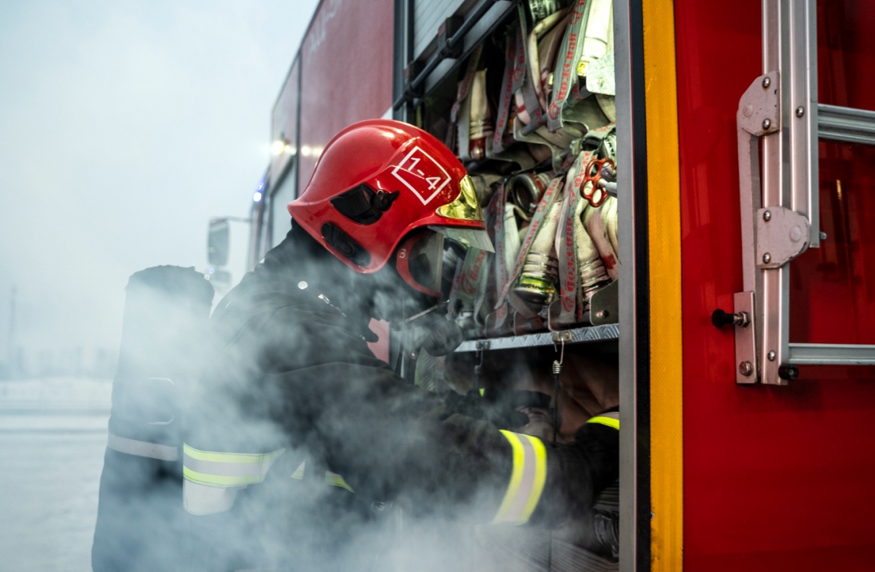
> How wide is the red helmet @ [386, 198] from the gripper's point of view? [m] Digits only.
0.26
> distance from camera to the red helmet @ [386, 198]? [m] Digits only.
1.45
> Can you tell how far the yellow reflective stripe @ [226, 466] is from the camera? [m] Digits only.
1.22
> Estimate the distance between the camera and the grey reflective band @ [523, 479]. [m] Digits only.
1.17
